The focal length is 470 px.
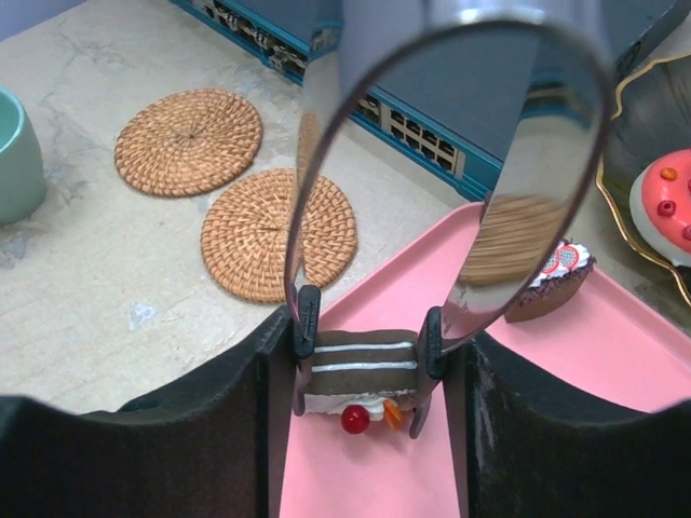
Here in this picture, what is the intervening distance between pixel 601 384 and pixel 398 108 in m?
0.197

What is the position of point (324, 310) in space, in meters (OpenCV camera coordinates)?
(-0.011, 0.028, 0.259)

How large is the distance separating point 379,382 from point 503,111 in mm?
212

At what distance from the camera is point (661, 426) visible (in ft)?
0.123

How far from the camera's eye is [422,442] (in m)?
0.226

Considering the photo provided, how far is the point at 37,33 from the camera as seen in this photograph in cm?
44.8

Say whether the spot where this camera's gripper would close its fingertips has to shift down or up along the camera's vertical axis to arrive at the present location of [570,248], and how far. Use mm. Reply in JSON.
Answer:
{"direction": "up", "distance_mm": 23}

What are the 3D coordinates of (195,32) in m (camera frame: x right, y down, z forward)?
(-0.133, -0.202, 0.428)

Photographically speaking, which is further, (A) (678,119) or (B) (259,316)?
(A) (678,119)

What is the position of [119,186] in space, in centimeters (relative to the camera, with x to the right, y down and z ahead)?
(-15.7, -5.1, 33.7)

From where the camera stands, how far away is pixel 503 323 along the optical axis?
0.254 meters

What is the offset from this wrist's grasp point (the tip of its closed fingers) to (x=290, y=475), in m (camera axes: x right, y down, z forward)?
(-0.034, 0.087, 0.077)

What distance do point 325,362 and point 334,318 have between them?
0.122 metres

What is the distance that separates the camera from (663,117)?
29.6cm

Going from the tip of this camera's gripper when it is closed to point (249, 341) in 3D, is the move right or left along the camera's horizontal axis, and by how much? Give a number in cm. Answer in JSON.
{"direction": "left", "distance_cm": 3.0}

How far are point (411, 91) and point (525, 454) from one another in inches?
10.82

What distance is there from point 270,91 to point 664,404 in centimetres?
33.7

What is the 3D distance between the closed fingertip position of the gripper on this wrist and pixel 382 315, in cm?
11.7

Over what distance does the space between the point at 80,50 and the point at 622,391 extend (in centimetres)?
49.4

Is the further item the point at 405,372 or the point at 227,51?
the point at 227,51

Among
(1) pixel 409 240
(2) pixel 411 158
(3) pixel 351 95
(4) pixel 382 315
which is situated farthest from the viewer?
(2) pixel 411 158

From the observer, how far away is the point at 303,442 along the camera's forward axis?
0.766 ft

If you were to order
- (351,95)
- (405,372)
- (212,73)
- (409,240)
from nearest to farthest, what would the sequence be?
(351,95)
(405,372)
(409,240)
(212,73)

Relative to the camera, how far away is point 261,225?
301 millimetres

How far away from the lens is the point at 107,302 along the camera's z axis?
28.8cm

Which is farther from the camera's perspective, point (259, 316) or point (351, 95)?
point (259, 316)

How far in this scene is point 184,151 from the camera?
342mm
